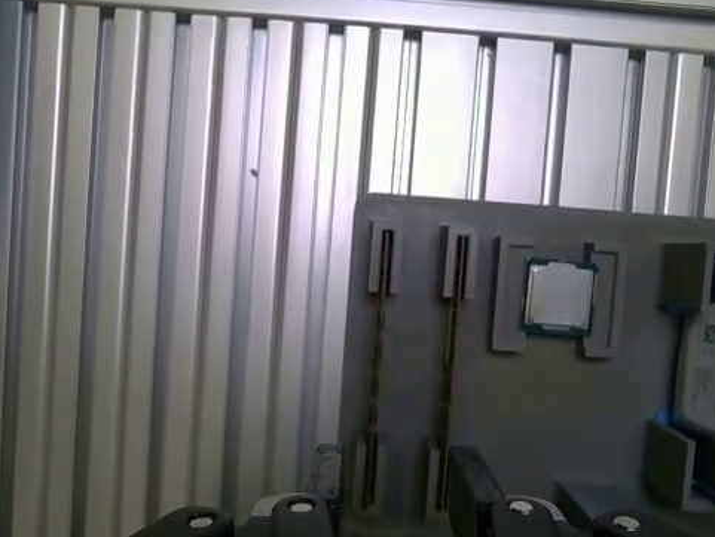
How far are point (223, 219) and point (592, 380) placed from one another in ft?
0.685

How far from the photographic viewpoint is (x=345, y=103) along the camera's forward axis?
30.7 centimetres

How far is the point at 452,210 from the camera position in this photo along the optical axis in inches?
11.80

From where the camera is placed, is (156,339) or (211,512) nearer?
(211,512)

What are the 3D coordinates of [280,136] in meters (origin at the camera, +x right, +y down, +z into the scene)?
(-0.040, -0.069, 0.307)

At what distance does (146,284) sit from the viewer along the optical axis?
0.307 metres

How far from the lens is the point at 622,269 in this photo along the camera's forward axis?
0.292 metres

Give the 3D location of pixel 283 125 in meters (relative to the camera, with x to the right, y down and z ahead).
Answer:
(-0.039, -0.074, 0.307)

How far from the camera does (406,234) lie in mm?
299

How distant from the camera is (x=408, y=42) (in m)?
0.308

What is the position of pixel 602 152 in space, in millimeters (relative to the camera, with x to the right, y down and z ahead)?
(128, -60, 307)

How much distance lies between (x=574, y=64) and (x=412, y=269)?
136mm

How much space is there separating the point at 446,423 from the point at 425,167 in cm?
13.2

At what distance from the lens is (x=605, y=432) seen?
303 mm

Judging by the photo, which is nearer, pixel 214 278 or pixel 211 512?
pixel 211 512

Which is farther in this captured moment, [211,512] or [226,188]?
[226,188]

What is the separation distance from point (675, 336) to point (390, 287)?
15.1cm

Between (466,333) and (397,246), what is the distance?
5.8 centimetres

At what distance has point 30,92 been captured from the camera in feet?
1.002

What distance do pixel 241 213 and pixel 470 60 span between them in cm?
14.3

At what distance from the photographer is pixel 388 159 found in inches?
12.08
